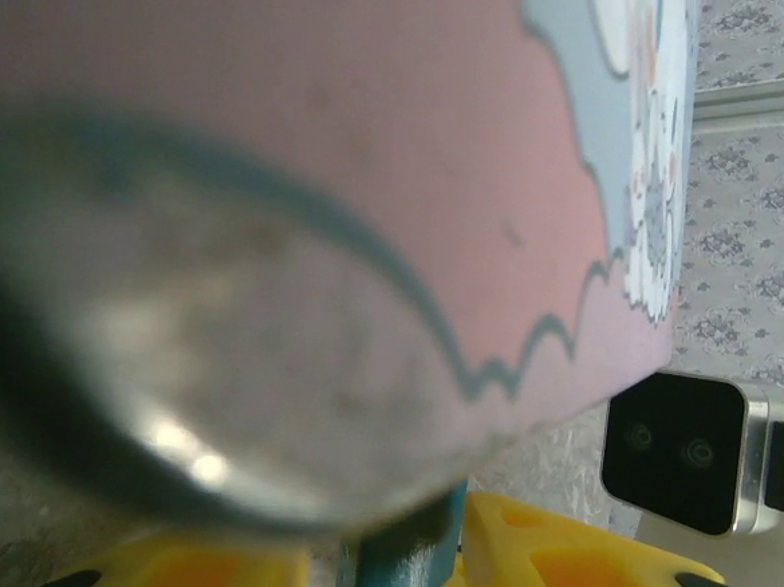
Question: Seen from my wrist camera, is the padlock near x=398, y=560 above or below my line, and how far?
Answer: Target offset 0.5 cm down.

